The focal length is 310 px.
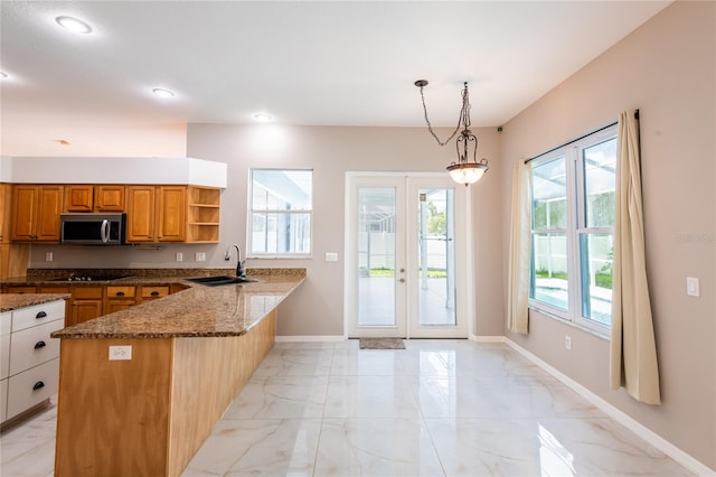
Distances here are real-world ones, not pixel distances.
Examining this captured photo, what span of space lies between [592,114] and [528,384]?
2.51m

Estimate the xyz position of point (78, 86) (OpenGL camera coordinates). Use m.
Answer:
(-2.85, 1.55, -3.16)

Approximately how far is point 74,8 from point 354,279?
3629mm

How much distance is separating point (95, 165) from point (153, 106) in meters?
1.11

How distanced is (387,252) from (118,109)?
3.77 m

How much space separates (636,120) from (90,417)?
3.88 metres

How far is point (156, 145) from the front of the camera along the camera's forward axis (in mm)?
5008

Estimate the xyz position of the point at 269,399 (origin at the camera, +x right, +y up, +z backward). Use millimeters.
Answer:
(-762, -1375, -2654)

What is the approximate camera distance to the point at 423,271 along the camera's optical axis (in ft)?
14.4

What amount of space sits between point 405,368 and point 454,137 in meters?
3.07

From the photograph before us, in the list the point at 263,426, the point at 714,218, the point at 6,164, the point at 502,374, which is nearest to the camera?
the point at 714,218

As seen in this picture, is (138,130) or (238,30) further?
(138,130)

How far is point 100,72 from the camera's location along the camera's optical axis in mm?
2889

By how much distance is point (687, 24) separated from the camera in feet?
6.32

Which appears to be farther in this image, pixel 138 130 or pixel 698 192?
pixel 138 130

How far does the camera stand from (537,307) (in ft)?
11.4

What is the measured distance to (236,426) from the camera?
2266 millimetres

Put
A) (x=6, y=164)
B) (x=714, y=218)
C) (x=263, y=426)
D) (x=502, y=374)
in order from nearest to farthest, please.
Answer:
(x=714, y=218), (x=263, y=426), (x=502, y=374), (x=6, y=164)

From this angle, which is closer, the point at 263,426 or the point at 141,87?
the point at 263,426

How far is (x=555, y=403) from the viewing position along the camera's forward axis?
8.61ft

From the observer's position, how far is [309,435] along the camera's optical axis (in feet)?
7.14

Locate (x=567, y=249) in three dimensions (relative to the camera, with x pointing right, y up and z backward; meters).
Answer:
(2.06, -0.10, -3.05)

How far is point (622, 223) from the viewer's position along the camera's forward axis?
2230mm
